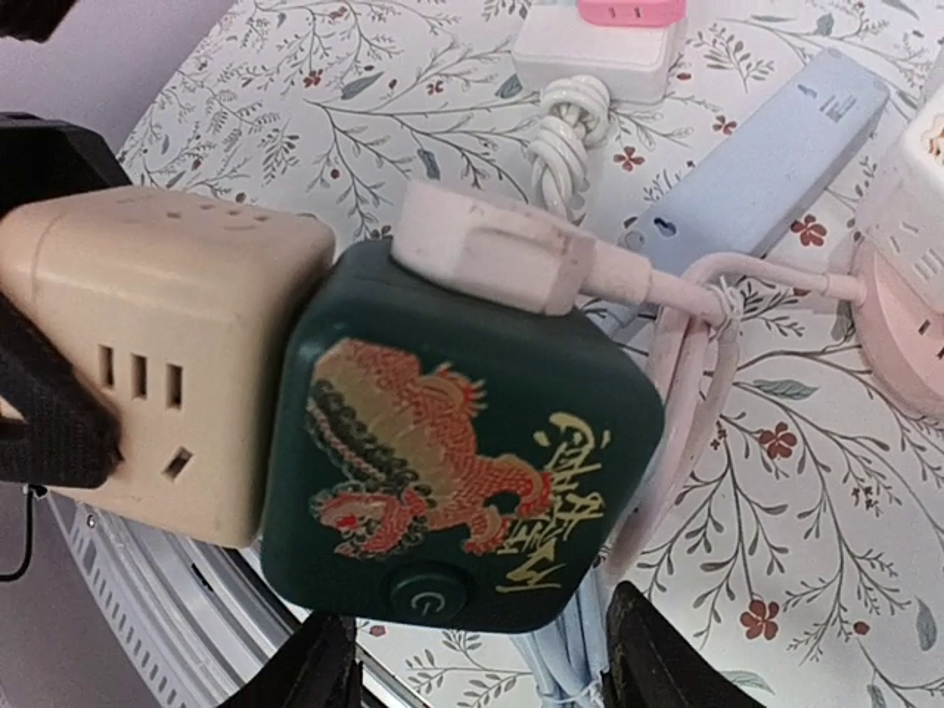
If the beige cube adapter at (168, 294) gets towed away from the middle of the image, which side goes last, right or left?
right
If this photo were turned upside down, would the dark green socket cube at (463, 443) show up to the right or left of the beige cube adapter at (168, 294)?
left
